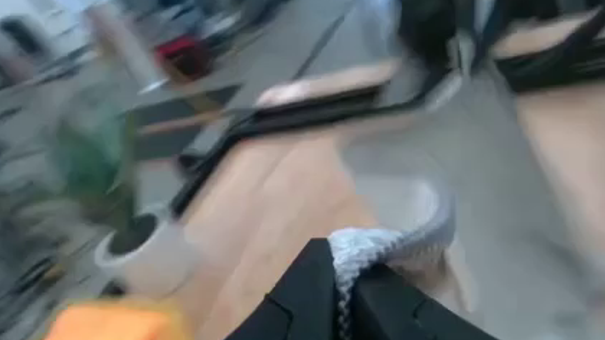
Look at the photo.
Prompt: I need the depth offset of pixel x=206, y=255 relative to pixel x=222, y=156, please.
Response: -19.8 cm

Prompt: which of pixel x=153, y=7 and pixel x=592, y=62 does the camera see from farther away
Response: Pixel x=153, y=7

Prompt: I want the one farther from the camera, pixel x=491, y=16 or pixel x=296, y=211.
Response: Pixel x=296, y=211

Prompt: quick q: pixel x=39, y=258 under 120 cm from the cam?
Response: No

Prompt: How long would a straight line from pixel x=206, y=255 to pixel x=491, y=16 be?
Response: 44.7 cm

